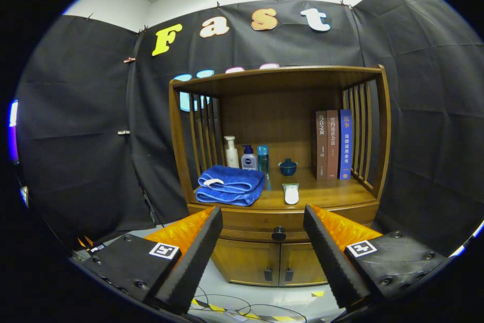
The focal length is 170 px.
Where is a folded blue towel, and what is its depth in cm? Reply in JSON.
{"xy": [229, 186], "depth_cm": 46.1}
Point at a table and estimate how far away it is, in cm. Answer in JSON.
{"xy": [339, 195], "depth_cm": 44.0}
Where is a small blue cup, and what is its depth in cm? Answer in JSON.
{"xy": [288, 167], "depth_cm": 62.9}
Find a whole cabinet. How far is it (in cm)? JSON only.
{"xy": [277, 259], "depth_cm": 41.8}
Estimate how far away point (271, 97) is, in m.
0.710
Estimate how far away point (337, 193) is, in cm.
45.3
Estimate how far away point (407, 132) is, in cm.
70.7
